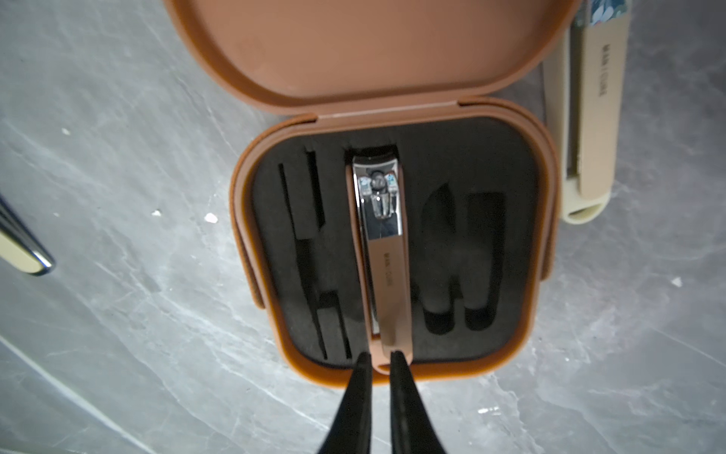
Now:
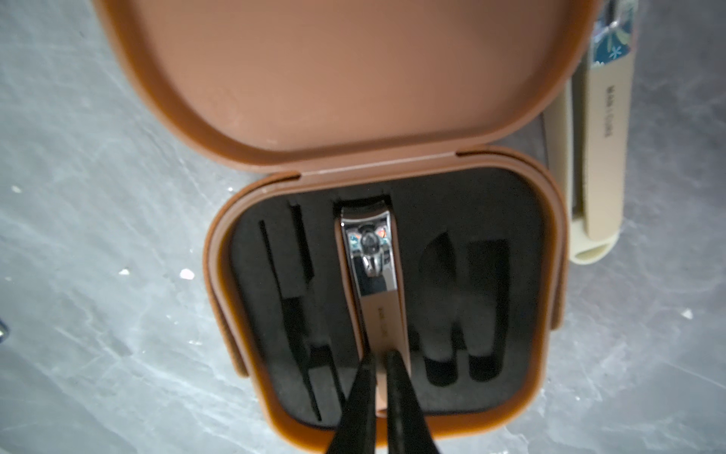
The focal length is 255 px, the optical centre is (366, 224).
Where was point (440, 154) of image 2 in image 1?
moved
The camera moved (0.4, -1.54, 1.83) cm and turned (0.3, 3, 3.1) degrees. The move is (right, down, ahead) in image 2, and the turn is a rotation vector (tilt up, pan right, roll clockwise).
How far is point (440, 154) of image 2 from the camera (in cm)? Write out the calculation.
Same point in image 1: it moved, so can't triangulate
Estimated depth ≈ 7.2 cm
